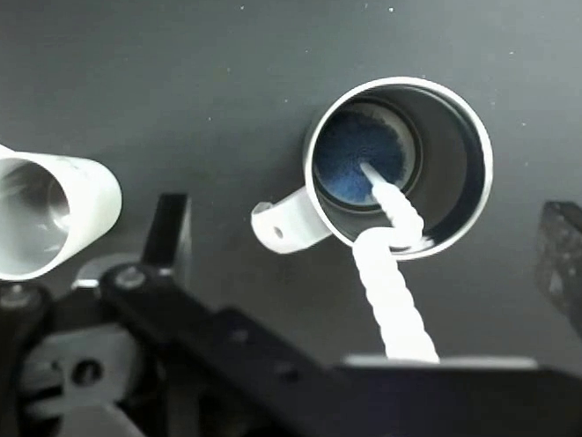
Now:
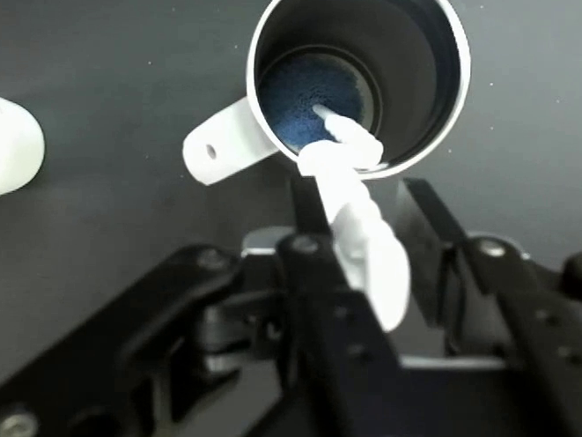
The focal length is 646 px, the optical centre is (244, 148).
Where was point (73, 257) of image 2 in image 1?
hidden
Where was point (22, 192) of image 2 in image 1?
[103, 238]
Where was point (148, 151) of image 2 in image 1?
[212, 198]
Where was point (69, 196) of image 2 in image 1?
[146, 239]
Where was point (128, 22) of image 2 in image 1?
[190, 83]
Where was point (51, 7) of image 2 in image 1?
[121, 73]
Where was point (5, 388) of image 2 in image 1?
on the gripper
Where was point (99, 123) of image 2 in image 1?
[168, 174]
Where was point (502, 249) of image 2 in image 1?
on the gripper
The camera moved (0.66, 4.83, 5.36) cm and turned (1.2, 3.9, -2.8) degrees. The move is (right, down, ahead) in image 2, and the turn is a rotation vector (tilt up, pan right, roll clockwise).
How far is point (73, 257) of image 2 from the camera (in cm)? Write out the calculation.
Same point in image 1: hidden, so can't triangulate
Depth ≈ 48.7 cm
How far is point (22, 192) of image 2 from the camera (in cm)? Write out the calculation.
Same point in image 1: (103, 238)
Lens distortion: small
Corrected for the turn = (103, 238) rotated by (-1.2, -3.9, 2.8) degrees = (51, 245)
Parallax in y = 245 - 192 = 53 px
Pixels from centre = 245 - 148 = 97 px
Depth = (focal length * move down - pixels from centre * move ahead) / parallax = (646 * 4.83 - 97 * 5.36) / 53 = (3120.18 - 519.92) / 53 = 2600.26 / 53 = 49.1 cm
